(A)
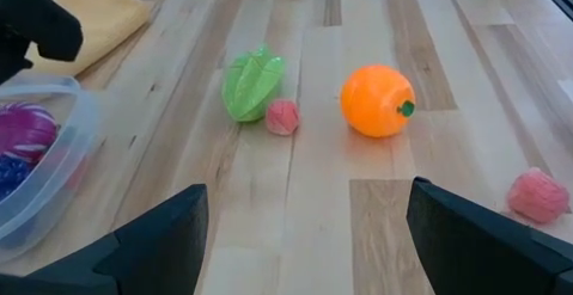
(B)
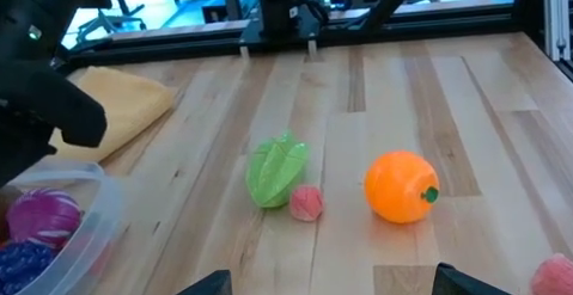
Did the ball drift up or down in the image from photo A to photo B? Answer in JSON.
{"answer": "down"}
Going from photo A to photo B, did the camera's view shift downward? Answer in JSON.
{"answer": "no"}
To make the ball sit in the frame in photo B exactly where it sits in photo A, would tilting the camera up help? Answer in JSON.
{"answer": "no"}
